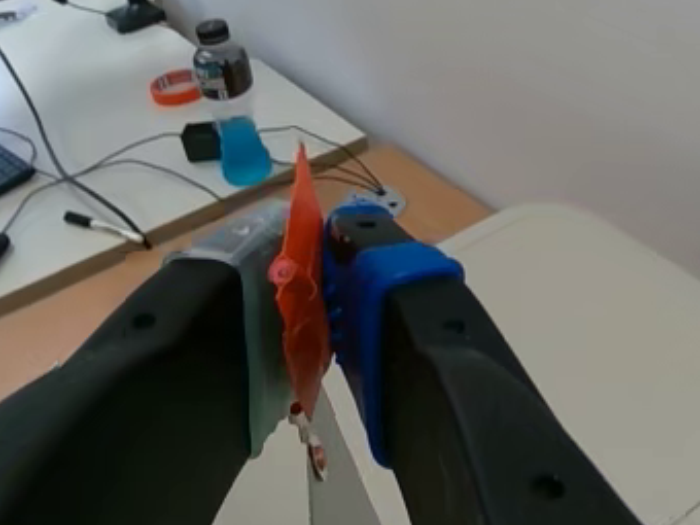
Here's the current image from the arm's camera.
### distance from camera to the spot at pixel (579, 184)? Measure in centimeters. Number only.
84.1

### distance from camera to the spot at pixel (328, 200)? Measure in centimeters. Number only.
106.1

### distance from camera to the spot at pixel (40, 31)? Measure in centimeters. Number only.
162.0

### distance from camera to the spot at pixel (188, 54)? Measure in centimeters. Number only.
145.2

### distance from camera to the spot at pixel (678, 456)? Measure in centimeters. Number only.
46.2

